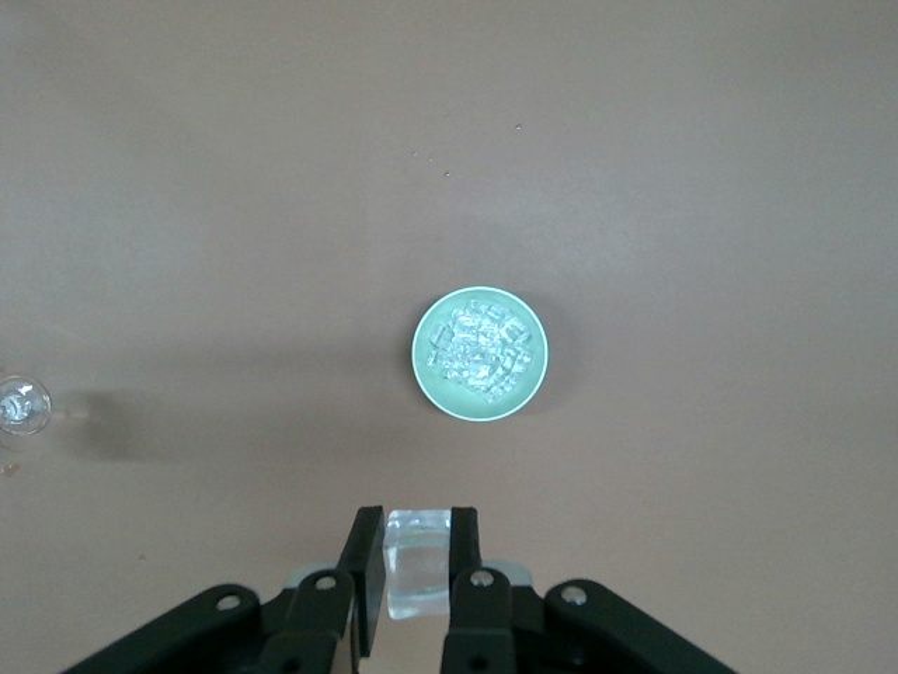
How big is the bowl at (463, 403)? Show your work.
Physical span ≈ 13.7 cm
Edges: (411, 353), (547, 353)
Apparent span = 547 - 411 = 136 px
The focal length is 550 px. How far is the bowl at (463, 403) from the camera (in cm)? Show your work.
Distance from the camera = focal length × physical span / apparent span = 550 × 13.7 / 136 = 55.4 cm
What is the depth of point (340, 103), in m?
0.568
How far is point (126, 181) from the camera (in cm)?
58.4
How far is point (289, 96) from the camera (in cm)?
56.9
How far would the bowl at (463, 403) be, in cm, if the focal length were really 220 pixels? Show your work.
Distance from the camera = focal length × physical span / apparent span = 220 × 13.7 / 136 = 22.2 cm
